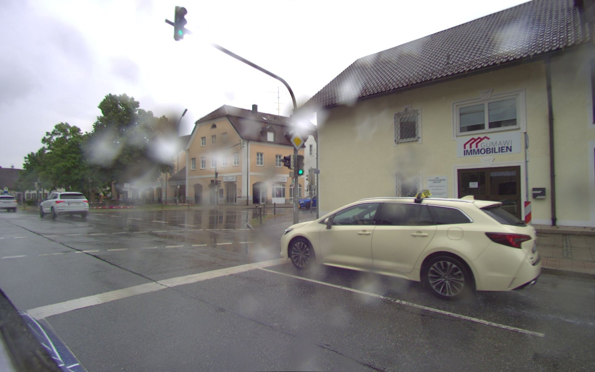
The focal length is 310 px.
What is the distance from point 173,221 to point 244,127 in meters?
20.1

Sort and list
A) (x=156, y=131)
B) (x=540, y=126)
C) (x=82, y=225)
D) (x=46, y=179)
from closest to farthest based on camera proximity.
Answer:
1. (x=540, y=126)
2. (x=82, y=225)
3. (x=156, y=131)
4. (x=46, y=179)

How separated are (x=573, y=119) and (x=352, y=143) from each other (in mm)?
8684

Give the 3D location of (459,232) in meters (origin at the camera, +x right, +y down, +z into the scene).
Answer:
(2.28, 0.63, 4.24)

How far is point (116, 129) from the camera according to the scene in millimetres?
36752

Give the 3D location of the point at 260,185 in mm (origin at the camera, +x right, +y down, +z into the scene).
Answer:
(-5035, 114, 47715)

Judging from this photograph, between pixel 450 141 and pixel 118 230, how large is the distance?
564 inches

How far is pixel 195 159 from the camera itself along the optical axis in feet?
145

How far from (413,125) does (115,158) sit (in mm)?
31836

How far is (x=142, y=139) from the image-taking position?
35997 millimetres

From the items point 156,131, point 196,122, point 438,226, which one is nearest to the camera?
point 438,226

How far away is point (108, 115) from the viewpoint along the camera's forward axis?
36.4 m

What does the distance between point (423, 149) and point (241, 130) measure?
28.8 m

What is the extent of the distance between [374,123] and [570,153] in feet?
25.1

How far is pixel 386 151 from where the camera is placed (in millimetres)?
15147

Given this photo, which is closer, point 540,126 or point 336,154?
point 540,126

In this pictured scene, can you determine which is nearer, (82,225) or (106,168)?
(82,225)

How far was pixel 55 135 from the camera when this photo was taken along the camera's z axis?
5717 cm

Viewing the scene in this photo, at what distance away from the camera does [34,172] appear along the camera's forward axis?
190ft

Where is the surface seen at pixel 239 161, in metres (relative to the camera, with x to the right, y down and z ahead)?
(-6.62, -2.89, 38.57)

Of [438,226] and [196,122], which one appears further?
[196,122]

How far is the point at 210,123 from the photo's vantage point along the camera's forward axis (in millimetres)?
42241

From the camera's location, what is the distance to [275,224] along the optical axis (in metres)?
15.8
